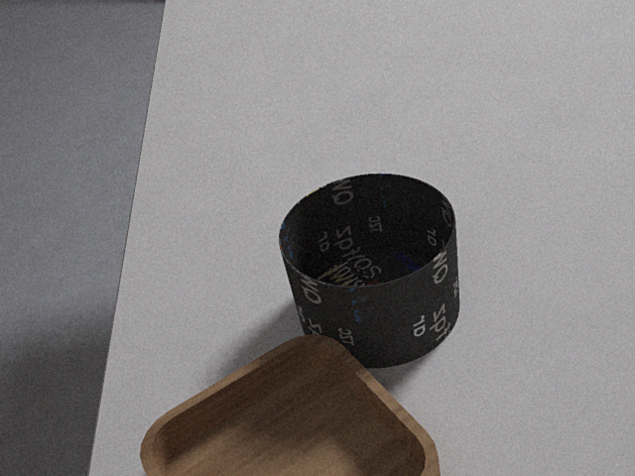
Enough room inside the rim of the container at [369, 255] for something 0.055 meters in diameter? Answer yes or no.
Yes
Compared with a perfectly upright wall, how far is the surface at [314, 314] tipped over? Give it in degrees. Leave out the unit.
1
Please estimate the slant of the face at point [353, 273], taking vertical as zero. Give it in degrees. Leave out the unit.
90
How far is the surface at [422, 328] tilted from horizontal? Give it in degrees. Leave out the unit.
89
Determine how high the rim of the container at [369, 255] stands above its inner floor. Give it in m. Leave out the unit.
0.063
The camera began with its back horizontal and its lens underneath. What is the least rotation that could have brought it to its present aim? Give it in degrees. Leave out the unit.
51
